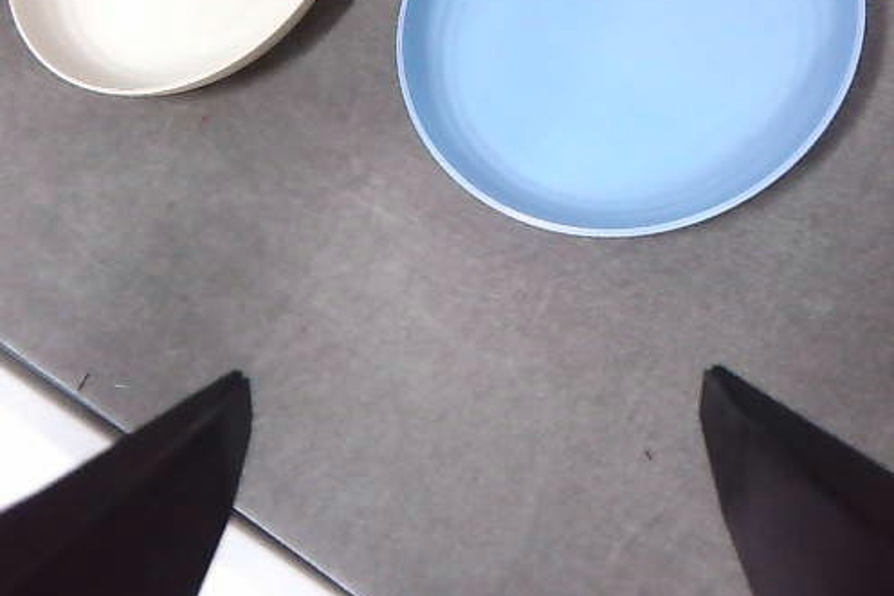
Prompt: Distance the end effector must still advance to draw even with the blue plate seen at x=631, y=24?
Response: 276mm.

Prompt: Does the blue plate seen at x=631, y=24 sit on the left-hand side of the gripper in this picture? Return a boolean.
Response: False

